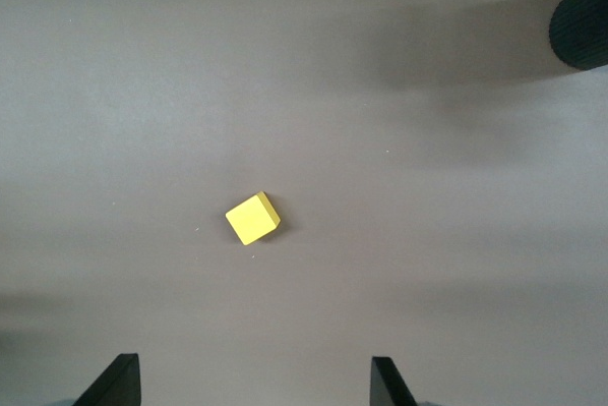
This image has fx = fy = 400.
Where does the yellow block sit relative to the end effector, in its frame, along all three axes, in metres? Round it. left 0.02, up 0.03, forward 0.34
